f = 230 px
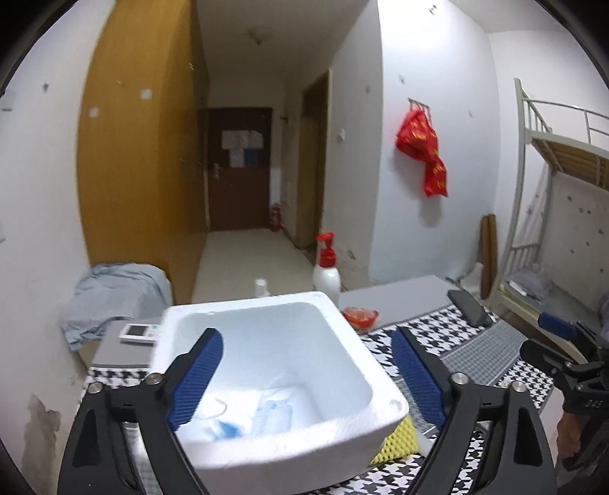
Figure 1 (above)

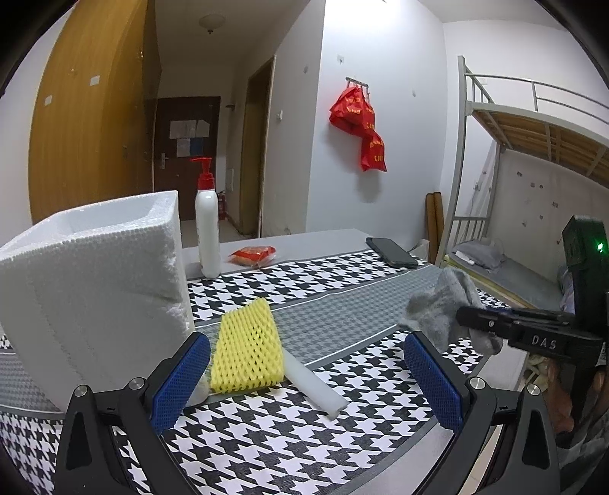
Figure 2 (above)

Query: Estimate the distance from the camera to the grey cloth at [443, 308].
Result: 0.20 m.
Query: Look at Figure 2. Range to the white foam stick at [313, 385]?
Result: 0.20 m.
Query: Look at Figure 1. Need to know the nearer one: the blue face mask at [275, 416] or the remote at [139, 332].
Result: The blue face mask.
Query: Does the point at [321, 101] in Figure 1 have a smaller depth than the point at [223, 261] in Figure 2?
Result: No.
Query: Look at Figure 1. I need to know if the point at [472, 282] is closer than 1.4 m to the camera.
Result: No.
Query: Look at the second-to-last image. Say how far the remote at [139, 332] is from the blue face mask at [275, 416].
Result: 0.32 m.
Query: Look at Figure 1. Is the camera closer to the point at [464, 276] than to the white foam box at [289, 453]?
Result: No.
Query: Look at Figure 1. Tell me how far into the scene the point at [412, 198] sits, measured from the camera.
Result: 1.43 m.
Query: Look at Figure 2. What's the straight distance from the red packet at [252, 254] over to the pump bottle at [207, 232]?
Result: 0.11 m.
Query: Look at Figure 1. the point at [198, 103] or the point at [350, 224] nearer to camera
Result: The point at [350, 224].
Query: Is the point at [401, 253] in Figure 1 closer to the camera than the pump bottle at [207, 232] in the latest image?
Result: No.
